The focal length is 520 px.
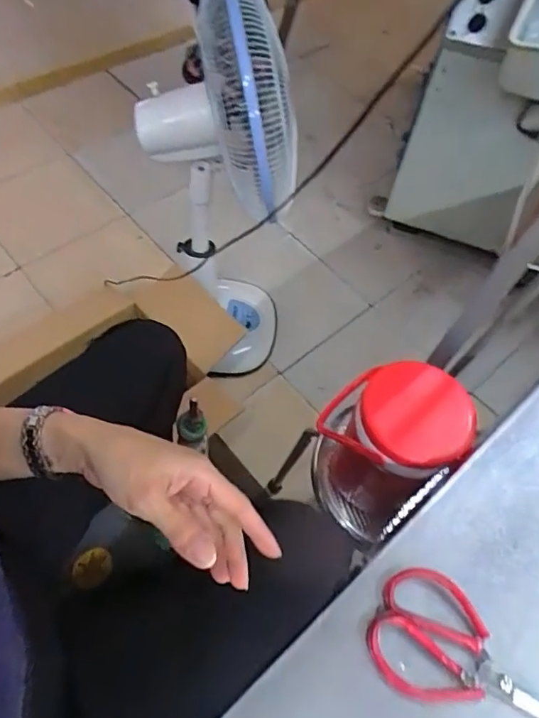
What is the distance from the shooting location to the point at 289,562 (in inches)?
21.93

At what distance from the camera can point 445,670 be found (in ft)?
1.61

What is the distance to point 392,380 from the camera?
0.70 metres

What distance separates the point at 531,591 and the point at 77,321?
1.33 m

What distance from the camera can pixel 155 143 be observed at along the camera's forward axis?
1033mm

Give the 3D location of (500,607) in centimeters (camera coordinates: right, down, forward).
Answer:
(22.8, 24.5, 52.5)

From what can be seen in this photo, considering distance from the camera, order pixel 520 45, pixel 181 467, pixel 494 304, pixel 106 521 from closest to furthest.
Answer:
pixel 181 467, pixel 106 521, pixel 494 304, pixel 520 45

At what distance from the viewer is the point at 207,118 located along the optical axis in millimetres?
910

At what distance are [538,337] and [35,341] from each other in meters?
1.61

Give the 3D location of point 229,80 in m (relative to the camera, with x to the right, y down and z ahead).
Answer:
(-0.064, -0.449, 0.814)

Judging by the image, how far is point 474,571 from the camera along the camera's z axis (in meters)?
0.54

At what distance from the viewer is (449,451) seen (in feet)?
2.07

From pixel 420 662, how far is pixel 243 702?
167 millimetres

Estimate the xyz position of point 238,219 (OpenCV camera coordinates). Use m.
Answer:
(-0.071, -0.322, 1.181)

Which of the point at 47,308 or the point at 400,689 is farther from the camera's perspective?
the point at 47,308

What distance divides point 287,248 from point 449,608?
1.38m

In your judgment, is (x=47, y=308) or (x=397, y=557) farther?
(x=47, y=308)

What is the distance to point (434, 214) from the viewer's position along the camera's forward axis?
5.562ft

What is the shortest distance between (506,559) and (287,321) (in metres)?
1.15

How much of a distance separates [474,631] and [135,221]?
158.1 centimetres

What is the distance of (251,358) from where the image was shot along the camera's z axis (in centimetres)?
159.8

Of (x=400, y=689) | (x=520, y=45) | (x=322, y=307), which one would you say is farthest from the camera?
(x=322, y=307)
